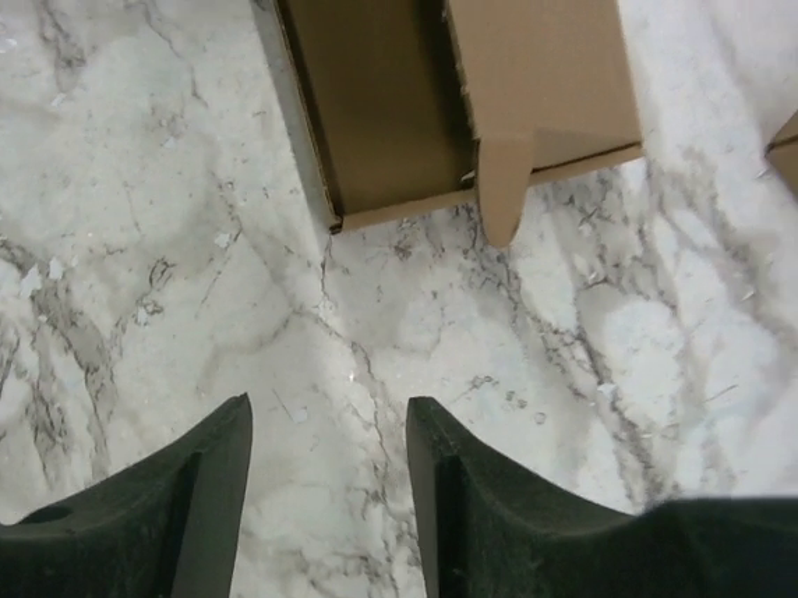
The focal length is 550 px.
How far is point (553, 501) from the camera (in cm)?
7.7
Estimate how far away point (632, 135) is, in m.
0.220
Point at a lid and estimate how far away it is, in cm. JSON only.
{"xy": [544, 73], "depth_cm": 20.2}
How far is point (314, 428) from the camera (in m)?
0.245
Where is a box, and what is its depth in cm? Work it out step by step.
Location: (424, 105)
Edge pixels: (288, 123), (638, 123)
Size in the image = 638 − 288 = 350 px
True size ≈ 14.3 cm
Depth = focal length × true size ÷ size in the image = 550 × 14.3 ÷ 350 = 22.5 cm
